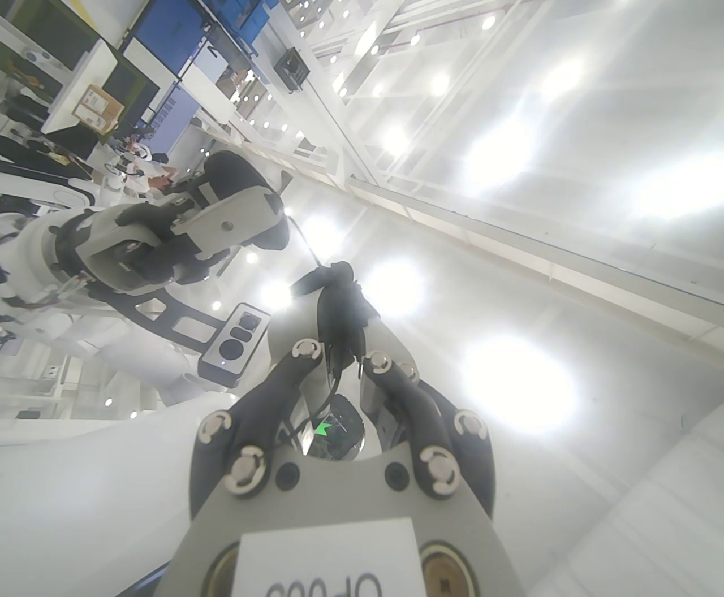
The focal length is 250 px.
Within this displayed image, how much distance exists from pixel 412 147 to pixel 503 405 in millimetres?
4209

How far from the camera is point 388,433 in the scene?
0.09 m

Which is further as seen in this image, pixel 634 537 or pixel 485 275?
pixel 485 275

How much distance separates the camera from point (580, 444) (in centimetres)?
228.7

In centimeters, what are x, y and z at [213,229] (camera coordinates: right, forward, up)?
(-7.0, 13.0, 3.5)

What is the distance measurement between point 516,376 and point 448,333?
904 millimetres

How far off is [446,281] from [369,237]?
76.40 inches

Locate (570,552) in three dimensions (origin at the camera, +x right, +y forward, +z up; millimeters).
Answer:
(1863, 2107, -2136)

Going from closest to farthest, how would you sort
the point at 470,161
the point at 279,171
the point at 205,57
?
the point at 470,161 < the point at 205,57 < the point at 279,171

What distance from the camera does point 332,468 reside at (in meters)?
0.06

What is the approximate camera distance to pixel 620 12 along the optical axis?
2.79 metres

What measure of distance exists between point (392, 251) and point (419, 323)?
145.4 cm

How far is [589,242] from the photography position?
2.58 m

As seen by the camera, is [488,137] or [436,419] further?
[488,137]

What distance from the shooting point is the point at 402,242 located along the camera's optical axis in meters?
4.45

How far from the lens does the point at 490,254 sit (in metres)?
3.38

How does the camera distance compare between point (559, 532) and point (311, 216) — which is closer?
point (559, 532)

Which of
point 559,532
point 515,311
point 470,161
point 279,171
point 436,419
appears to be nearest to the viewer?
point 436,419

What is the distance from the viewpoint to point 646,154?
2.39 metres

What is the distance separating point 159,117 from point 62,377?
15.439 ft

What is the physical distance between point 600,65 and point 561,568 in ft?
16.33

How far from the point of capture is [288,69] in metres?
4.40

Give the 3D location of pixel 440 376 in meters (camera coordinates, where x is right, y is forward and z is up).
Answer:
(1.238, 3.384, -1.077)
